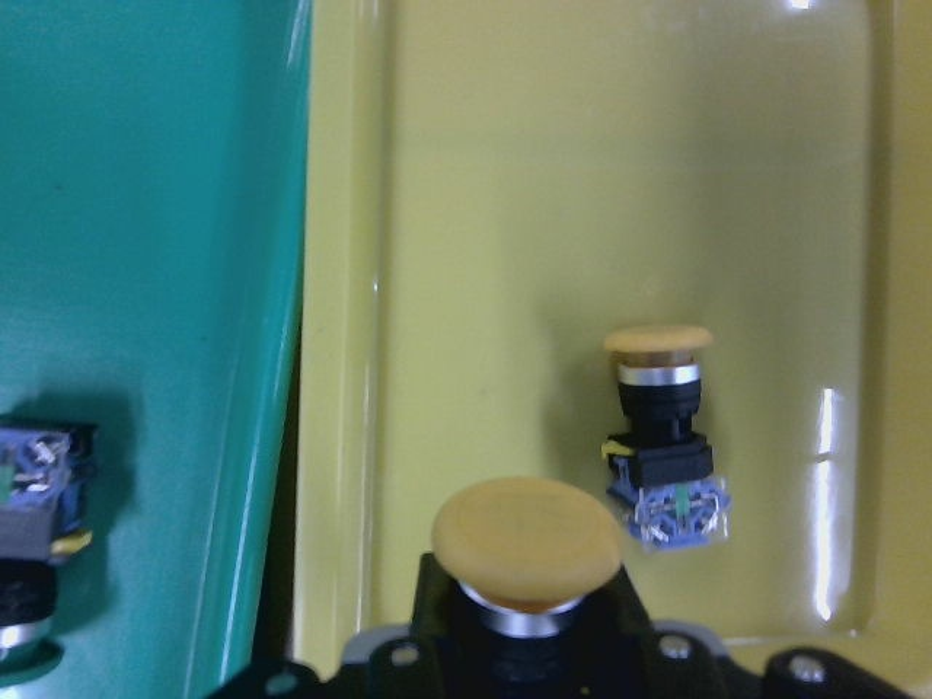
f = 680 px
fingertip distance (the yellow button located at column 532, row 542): 0.9in
